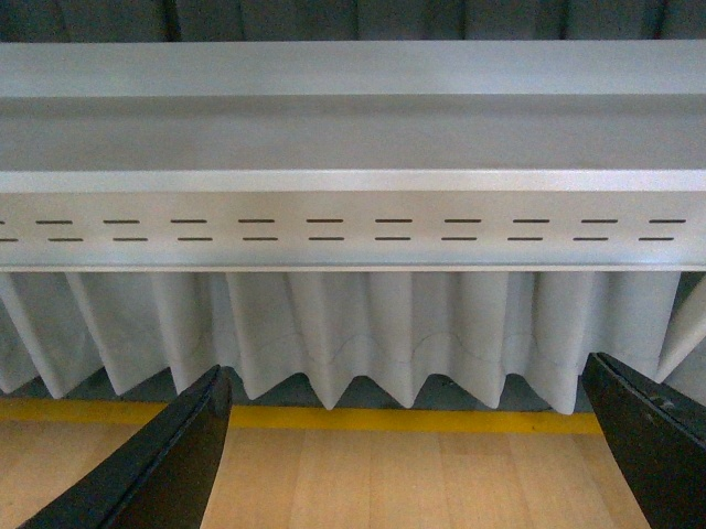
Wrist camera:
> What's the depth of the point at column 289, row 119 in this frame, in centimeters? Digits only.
50.8
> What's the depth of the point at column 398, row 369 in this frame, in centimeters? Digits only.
73.3
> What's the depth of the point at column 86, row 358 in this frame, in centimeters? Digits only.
80.2
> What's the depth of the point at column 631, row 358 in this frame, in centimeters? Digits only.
70.7
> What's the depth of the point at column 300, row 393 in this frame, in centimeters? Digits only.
79.4
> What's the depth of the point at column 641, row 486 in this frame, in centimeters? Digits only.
8.4
